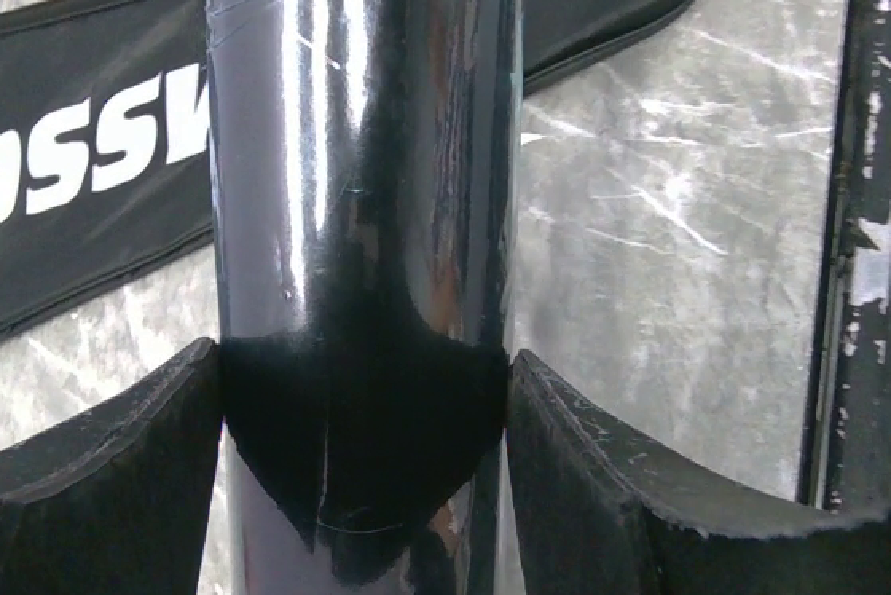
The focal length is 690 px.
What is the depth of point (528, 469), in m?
0.123
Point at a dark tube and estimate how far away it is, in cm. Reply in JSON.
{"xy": [365, 10], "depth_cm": 11.1}
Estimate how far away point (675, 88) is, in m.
0.262
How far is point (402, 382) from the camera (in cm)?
12.4
